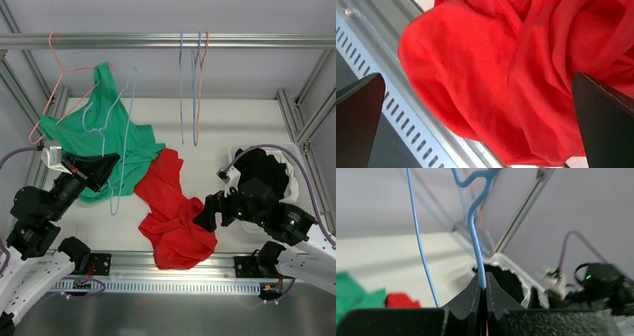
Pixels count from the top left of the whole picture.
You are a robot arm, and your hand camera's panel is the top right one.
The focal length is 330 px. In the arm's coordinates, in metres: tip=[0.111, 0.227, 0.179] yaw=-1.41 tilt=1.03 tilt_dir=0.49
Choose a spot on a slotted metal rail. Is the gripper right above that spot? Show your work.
Slotted metal rail: at (438, 166)
Spot straight below the gripper: (546, 75)
Gap right in the picture ≈ -0.145 m
Gap up in the picture ≈ -0.104 m
Picture right, in the arm's axes = (cos(yaw), sin(yaw)) = (cos(-1.41), sin(-1.41)) = (0.160, -0.987)
Picture up, in the arm's axes = (-sin(yaw), cos(yaw)) = (0.987, 0.160)
Move = gap right × picture right + gap up × picture up = -0.145 × (0.160, -0.987) + (-0.104) × (0.987, 0.160) = (-0.126, 0.126) m
Goal = tip + move = (0.111, 0.227) + (-0.126, 0.126) = (-0.015, 0.353) m
Distance to move = √((-0.126)² + 0.126²) = 0.178 m
Lined up (within 0.02 m)? 0.178 ≥ 0.02, so no
